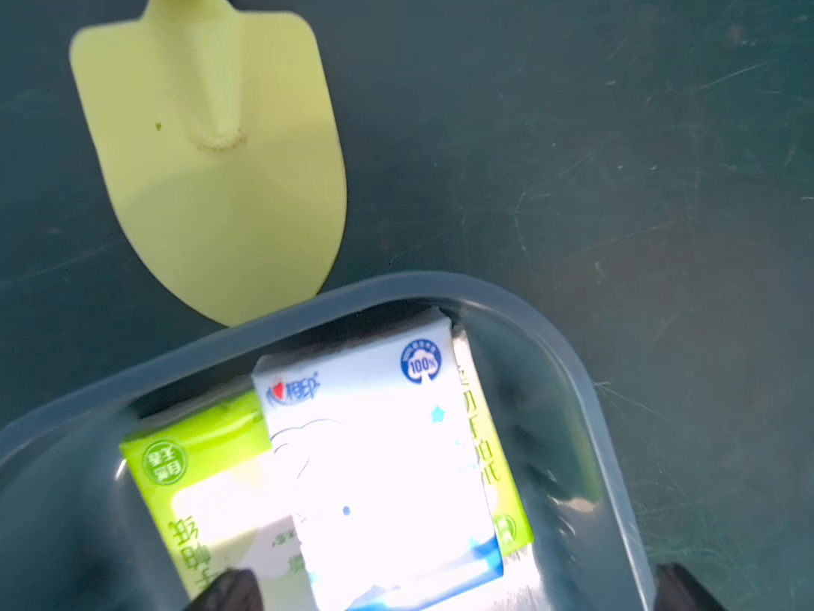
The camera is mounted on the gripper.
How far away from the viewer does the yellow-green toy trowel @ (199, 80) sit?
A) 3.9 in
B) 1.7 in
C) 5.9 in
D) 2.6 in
C) 5.9 in
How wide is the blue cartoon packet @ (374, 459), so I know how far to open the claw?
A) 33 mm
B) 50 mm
B) 50 mm
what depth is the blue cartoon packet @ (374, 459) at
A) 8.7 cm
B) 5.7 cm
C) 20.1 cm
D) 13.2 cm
D) 13.2 cm
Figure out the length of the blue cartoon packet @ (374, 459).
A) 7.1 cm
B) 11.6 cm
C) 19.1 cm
A) 7.1 cm
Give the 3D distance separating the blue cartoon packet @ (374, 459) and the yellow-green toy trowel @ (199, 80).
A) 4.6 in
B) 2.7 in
A) 4.6 in
